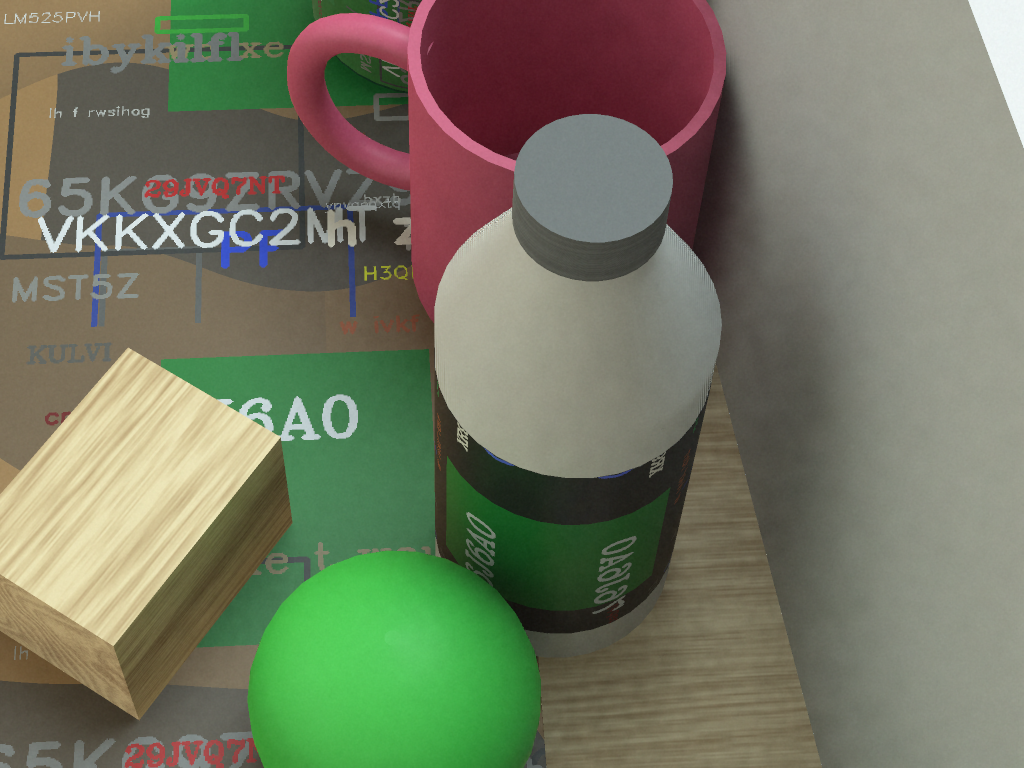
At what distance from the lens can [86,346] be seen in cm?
54.4

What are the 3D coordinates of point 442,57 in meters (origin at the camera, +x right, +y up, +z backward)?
(-0.018, 0.084, -0.515)

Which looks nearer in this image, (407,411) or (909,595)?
(909,595)

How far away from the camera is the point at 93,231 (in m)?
0.563

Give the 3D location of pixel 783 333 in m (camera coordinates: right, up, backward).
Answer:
(0.063, 0.012, -0.470)

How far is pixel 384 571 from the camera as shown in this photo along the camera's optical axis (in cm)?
44.5

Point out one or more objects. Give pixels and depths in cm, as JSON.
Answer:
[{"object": "bottle", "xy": [573, 386], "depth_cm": 39.9}]

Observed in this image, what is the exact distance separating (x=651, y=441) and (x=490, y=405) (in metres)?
0.035

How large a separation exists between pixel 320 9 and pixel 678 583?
0.200 m

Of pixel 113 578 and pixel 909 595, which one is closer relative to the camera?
pixel 909 595

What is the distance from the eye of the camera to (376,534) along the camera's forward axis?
1.698ft

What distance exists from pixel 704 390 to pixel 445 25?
13.8 centimetres

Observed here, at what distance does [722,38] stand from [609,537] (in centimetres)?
12.9

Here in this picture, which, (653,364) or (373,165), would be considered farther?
(373,165)

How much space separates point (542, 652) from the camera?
499mm

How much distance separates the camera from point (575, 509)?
432mm

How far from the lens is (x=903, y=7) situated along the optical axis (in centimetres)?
35.6

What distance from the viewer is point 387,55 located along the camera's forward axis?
0.502 m
